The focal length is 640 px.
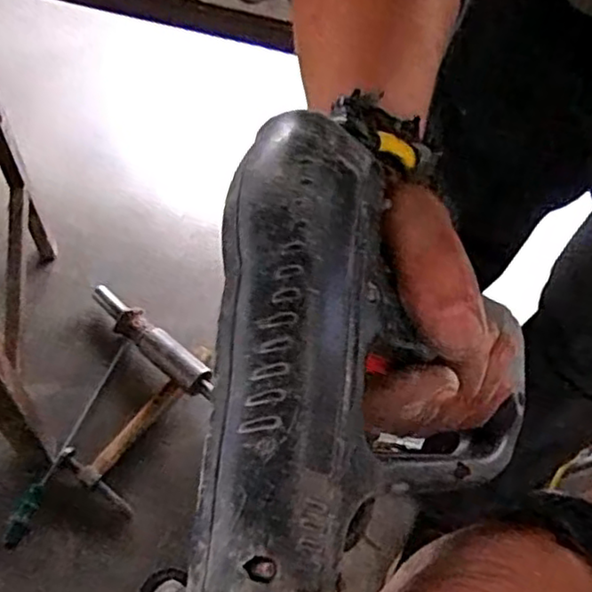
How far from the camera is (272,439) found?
17.8 cm

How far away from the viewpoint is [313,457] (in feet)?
0.607

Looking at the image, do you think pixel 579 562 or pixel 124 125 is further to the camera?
pixel 124 125

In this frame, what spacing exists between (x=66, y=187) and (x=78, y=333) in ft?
0.999

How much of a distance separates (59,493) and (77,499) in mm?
29

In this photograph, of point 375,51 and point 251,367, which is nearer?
point 251,367

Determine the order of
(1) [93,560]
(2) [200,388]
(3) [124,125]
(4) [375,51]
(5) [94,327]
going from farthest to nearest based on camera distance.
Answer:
1. (3) [124,125]
2. (5) [94,327]
3. (2) [200,388]
4. (1) [93,560]
5. (4) [375,51]

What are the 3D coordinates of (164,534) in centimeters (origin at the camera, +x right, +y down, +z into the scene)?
(-19.7, 35.8, 91.5)

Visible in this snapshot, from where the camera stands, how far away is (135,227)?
125.5 centimetres

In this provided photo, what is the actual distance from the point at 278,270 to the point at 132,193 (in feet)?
3.868

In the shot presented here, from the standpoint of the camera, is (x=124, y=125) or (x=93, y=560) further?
(x=124, y=125)

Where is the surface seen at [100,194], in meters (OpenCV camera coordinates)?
(-0.397, -0.200, 1.289)

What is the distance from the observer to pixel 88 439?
978mm

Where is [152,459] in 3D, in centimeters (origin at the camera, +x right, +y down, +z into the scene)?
(-22.7, 25.7, 97.1)

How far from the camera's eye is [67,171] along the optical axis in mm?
1253

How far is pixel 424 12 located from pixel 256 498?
295 millimetres

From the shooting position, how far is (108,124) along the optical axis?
4.466 ft

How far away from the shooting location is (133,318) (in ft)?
3.508

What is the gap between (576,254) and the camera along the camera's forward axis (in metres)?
0.613

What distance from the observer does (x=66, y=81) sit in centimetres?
130.3

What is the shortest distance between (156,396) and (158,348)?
0.079m

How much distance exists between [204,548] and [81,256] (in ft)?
3.638

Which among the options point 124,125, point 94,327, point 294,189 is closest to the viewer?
point 294,189
